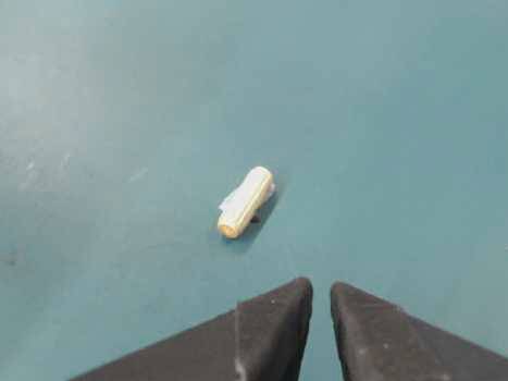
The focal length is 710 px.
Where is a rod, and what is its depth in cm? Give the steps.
Location: (244, 200)
Opposite edges: (232, 192), (257, 211)
Size in the image = √((257 − 232)² + (211 − 192)²) = 31 px
Actual size ≈ 1.0 cm
Distance from the camera = focal length × actual size ÷ size in the image = 710 × 1.0 ÷ 31 = 22.9 cm
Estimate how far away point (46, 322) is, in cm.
20.6
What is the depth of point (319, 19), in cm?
28.3
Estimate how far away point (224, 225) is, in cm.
22.1
